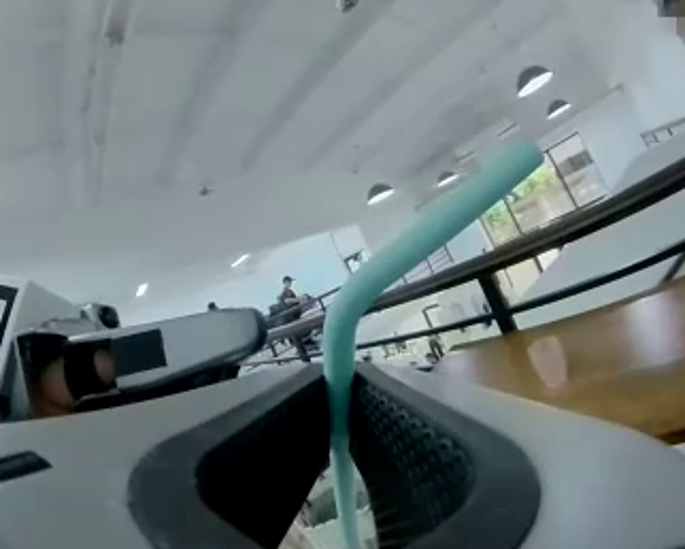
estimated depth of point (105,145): 2.84 m
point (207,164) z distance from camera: 4.61 m
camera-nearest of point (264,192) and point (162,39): point (162,39)
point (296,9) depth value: 2.54 m
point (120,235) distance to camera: 4.53 m
